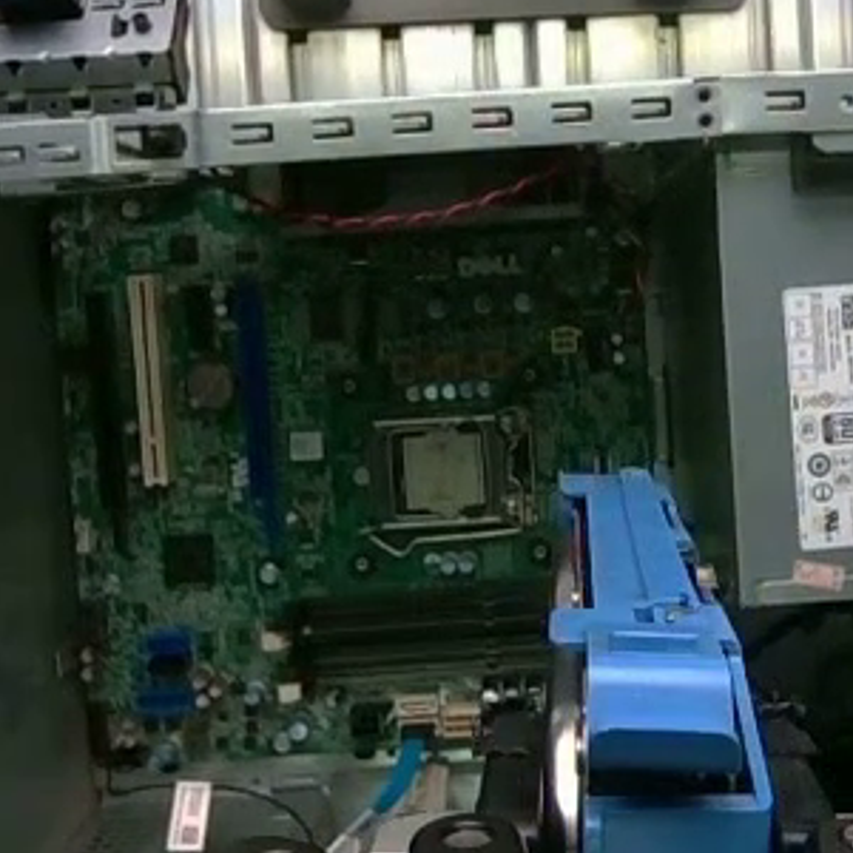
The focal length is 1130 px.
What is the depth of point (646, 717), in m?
0.126
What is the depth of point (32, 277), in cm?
44.4
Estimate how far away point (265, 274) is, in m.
0.464
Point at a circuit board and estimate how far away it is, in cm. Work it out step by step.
Position in the image: (325, 425)
Opposite edges: (71, 483), (653, 448)
Size in the image = √((653 - 71)² + (483 - 448)²) = 583 px
Physical size ≈ 24.2 cm
Distance from the camera = focal length · physical size / size in the image = 1130 · 24.2 / 583 = 46.9 cm
